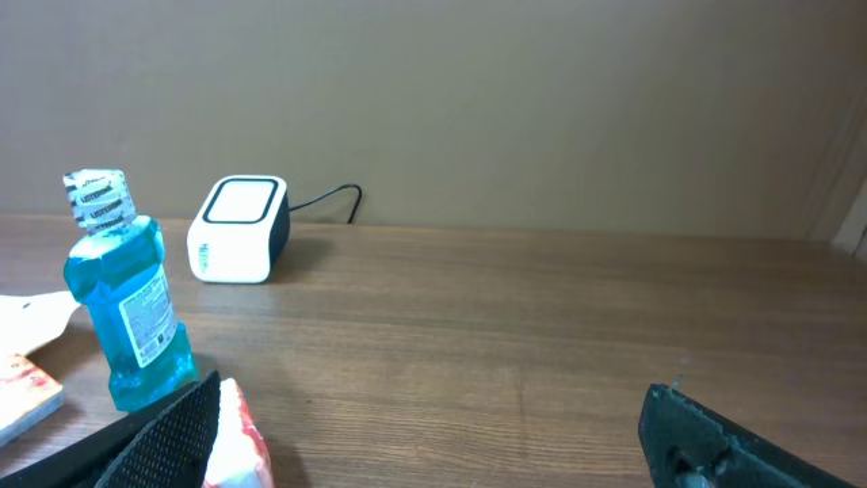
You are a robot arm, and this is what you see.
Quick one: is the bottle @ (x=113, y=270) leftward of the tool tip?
Yes
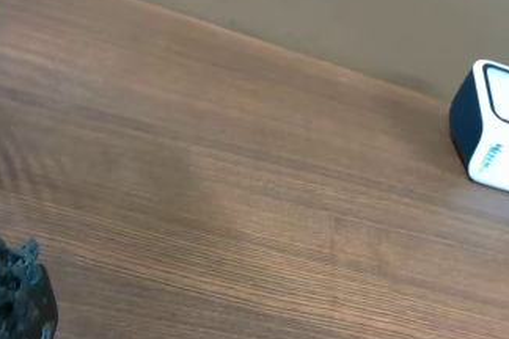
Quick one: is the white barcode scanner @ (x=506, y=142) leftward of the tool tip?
No
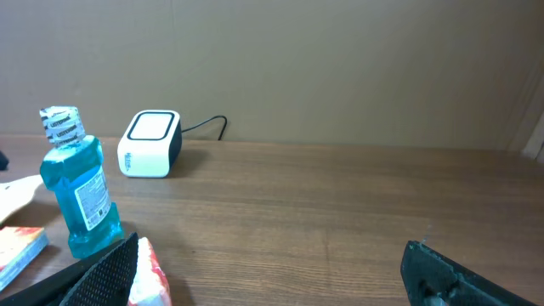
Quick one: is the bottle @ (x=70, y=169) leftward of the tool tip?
Yes
